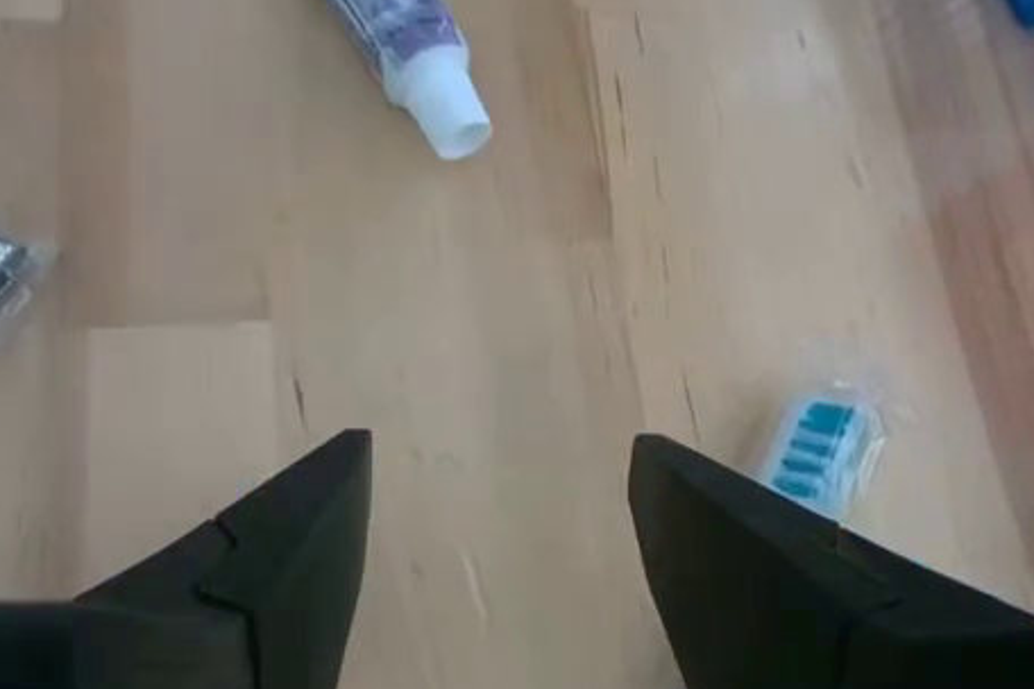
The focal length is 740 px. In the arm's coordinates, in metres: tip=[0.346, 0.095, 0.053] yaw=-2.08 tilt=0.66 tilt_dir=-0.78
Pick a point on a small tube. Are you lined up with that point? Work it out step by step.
Small tube: at (370, 12)
Spot straight below the gripper: (433, 489)
Offset right in the image ≈ -0.020 m
Offset up in the image ≈ 0.112 m
Image right, in the arm's axes = (cos(yaw), sin(yaw)) = (cos(-2.08), sin(-2.08)) = (-0.487, -0.873)
Image up, in the arm's axes = (-sin(yaw), cos(yaw)) = (0.873, -0.487)
Move = offset right × image right + offset up × image up = -0.020 × (-0.487, -0.873) + 0.112 × (0.873, -0.487) = (0.108, -0.037) m
Goal = tip + move = (0.346, 0.095) + (0.108, -0.037) = (0.454, 0.058) m
Distance to move = √(0.108² + (-0.037)²) = 0.114 m
Lined up (within 0.02 m)? 0.114 ≥ 0.02, so no
